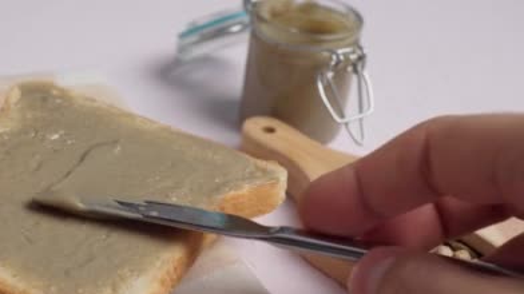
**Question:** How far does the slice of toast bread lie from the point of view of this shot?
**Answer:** 367 millimeters

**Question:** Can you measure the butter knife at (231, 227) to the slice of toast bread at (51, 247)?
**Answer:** 55 millimeters

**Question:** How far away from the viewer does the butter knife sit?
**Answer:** 368 millimeters

